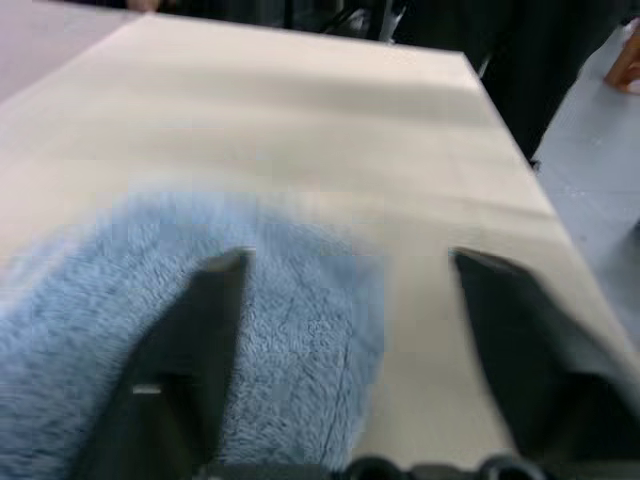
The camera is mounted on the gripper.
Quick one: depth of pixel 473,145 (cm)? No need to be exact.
about 33 cm

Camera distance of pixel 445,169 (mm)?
about 296 mm

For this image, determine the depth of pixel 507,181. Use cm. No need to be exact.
about 29 cm

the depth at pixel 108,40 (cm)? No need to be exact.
about 45 cm

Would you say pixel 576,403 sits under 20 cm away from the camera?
yes

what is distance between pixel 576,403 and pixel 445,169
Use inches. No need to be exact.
about 10 in

